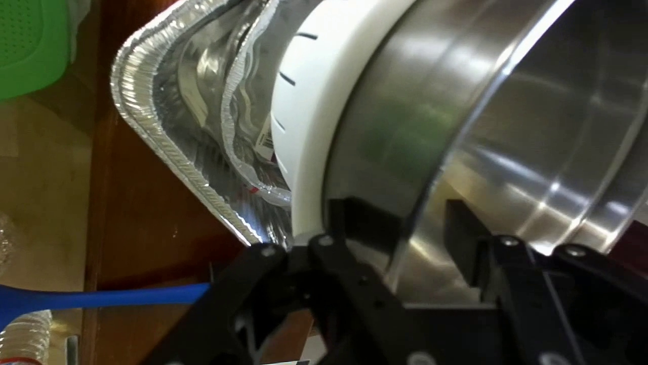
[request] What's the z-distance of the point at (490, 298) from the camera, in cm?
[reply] 11.6 cm
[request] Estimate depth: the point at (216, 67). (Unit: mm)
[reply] 273 mm
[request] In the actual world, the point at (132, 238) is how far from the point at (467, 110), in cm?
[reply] 32.1 cm
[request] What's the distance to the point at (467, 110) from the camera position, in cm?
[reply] 11.5 cm
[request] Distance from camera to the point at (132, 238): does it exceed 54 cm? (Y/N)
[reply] N
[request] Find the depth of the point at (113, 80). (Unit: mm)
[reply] 205 mm
